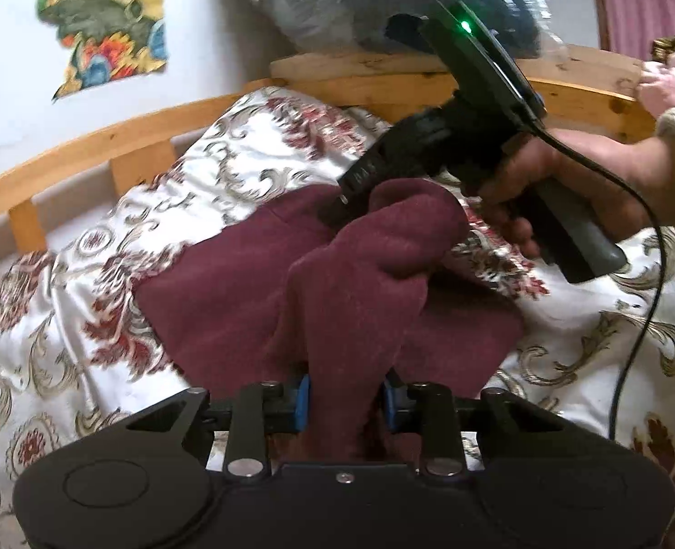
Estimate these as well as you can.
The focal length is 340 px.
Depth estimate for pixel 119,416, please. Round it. 20 cm
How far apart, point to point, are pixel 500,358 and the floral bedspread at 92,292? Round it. 37 cm
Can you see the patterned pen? no
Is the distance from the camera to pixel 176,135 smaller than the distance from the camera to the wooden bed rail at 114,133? no
